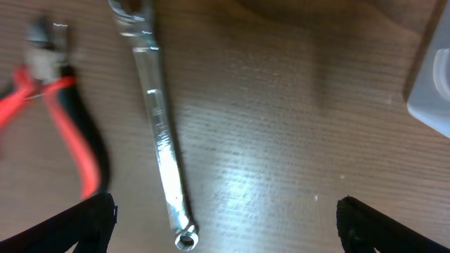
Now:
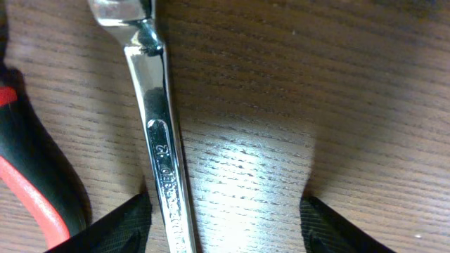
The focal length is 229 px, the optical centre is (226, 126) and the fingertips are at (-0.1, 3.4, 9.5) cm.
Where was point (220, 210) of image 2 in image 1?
[198, 159]
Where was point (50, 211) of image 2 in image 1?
[87, 160]
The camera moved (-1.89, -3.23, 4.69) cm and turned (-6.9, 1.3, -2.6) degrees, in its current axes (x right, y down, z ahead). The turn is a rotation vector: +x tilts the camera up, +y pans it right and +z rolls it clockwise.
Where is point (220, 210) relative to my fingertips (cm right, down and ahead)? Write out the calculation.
Same point in image 1: (198, 159)
Lens distortion: small
Without the rotation = (198, 159) rotated by (6.9, -1.3, 2.6) degrees = (192, 130)
Disparity in y = 130 - 210 = -80 px
Pixels from centre = 130 - 126 = 4 px
Depth = (focal length · move down - pixels from centre · move ahead) / disparity = (229 · (-3.23) - 4 · 4.69) / (-80) = (-739.67 - 18.76) / (-80) = -758.43 / (-80) = 9.5 cm
Right of the camera = (x - centre x) · depth / focal length = (220 - 226) · 9.5 / 229 = -0.2 cm
Down from the camera = (y - centre y) · depth / focal length = (210 - 126) · 9.5 / 229 = 3.5 cm
From the fingertips = (right, down, depth) - fingertips = (-0.2, 3.5, 9.5) - (-0.1, 3.4, 9.5) = (-0.1, 0.1, 0.0) cm
Between the fingers? yes
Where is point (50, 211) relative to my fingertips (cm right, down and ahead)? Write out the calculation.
Same point in image 1: (87, 160)
Lens distortion: small
Without the rotation = (87, 160) rotated by (6.9, -1.3, 2.6) degrees = (80, 126)
Disparity in y = 126 - 211 = -85 px
Pixels from centre = 126 - 126 = 0 px
Depth = (focal length · move down - pixels from centre · move ahead) / disparity = (229 · (-3.23) - 0 · 4.69) / (-85) = (-739.67 - 0) / (-85) = -739.67 / (-85) = 8.7 cm
Right of the camera = (x - centre x) · depth / focal length = (50 - 226) · 8.7 / 229 = -6.7 cm
Down from the camera = (y - centre y) · depth / focal length = (211 - 126) · 8.7 / 229 = 3.2 cm
From the fingertips = (right, down, depth) - fingertips = (-6.7, 3.2, 8.7) - (-0.1, 3.4, 9.5) = (-6.6, -0.2, -0.8) cm
Between the fingers? no
